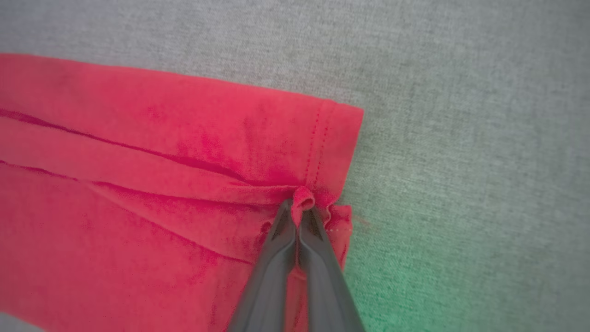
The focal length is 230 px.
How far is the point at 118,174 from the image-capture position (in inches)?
4.58

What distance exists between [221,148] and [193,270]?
0.062 metres

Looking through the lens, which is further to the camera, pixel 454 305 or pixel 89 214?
pixel 89 214

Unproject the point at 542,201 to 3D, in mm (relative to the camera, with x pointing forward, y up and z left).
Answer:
(94, -15, -108)

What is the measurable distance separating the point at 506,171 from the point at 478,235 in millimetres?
31

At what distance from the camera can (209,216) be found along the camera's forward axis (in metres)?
0.112

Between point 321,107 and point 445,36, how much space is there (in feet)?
0.238

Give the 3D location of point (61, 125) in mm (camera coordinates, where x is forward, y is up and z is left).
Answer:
(123, 24, 131)

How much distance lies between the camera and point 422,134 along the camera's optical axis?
3.99 inches

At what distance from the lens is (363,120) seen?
104mm

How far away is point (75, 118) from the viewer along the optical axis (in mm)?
121

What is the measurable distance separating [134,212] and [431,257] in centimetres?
14.3

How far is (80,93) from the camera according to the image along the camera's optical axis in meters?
0.120

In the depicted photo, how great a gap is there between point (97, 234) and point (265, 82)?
12.0 cm

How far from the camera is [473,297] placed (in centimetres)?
9.2

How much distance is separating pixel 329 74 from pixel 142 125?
9.9 cm

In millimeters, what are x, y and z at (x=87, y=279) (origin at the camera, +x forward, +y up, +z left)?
(117, -60, 110)

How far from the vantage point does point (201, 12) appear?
0.123 metres

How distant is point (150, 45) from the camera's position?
122mm
